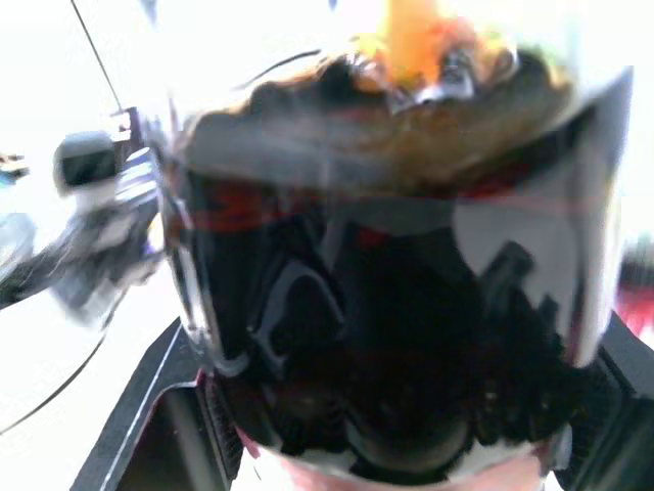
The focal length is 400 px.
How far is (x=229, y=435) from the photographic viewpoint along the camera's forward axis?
0.068 meters

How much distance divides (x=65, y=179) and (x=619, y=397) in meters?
0.253

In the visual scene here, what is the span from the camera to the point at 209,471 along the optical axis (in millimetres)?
67

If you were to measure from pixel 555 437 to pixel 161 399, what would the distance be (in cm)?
6.3

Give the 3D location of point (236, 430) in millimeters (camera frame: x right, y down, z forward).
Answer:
(-15, 31, 68)

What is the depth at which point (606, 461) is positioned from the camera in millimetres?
60

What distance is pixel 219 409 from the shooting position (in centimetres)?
6.6

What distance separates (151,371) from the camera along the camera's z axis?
0.063 meters

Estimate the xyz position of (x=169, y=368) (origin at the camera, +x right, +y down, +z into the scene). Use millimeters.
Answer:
(-24, 19, 63)

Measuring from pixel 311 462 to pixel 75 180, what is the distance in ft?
0.727

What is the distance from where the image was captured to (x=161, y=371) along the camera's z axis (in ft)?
0.205

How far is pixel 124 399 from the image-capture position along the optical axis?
0.060 m

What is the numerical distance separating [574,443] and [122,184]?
0.256 metres

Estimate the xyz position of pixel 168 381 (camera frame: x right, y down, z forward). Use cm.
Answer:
(-2.4, 2.1, 6.1)

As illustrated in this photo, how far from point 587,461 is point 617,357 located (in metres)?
0.018

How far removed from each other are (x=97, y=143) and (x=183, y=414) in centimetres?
21.7

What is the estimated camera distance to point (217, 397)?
2.59 inches

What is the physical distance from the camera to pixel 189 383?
61mm
